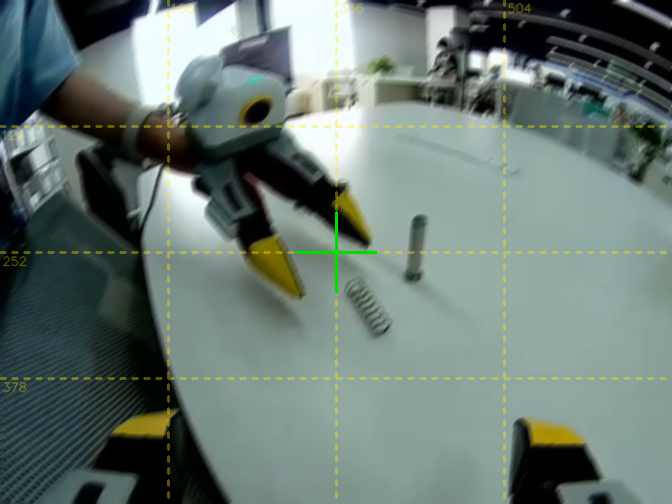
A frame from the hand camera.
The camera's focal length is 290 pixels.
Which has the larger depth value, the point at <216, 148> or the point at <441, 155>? the point at <441, 155>
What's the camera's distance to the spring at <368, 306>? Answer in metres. 0.219 m
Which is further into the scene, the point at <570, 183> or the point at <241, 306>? the point at <570, 183>
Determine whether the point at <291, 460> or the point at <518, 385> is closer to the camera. the point at <291, 460>
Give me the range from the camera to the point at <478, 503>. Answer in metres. 0.099 m
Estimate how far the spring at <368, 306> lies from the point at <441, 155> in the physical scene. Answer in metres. 0.430 m
